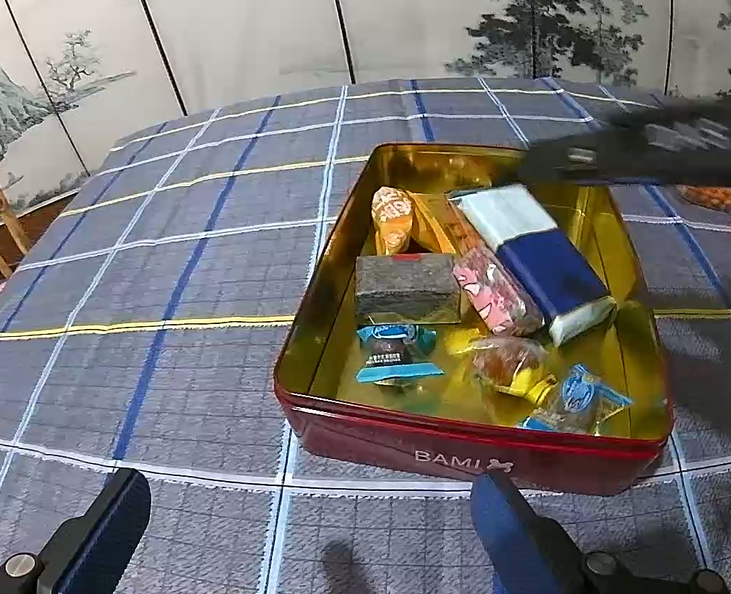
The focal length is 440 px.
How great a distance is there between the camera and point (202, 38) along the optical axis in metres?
0.983

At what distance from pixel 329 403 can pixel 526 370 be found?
98 mm

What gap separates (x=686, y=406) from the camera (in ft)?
0.642

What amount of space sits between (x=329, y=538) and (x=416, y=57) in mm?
1147

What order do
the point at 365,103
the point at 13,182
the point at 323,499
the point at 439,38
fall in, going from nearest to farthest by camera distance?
the point at 323,499
the point at 365,103
the point at 439,38
the point at 13,182

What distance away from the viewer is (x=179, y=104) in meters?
1.124

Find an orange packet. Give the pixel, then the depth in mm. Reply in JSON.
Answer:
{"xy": [393, 219], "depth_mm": 283}

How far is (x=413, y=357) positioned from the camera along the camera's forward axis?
0.219 meters

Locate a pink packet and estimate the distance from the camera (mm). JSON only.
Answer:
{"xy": [499, 293], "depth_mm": 228}

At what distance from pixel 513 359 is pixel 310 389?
10.8 centimetres

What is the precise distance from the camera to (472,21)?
945mm

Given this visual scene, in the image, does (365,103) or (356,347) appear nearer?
(356,347)

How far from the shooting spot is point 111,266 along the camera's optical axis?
356 millimetres

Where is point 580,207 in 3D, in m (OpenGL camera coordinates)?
(0.175, 0.076, -0.320)

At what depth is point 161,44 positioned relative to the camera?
0.985 metres

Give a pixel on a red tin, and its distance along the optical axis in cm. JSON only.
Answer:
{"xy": [456, 446], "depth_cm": 16.5}

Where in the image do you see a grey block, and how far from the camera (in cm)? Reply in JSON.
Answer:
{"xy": [406, 290], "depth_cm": 24.2}

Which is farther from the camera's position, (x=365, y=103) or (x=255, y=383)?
(x=365, y=103)

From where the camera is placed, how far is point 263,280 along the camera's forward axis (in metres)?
0.307

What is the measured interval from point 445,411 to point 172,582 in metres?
0.161

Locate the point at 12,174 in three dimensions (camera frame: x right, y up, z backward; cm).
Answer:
(-132.9, 53.7, -124.3)
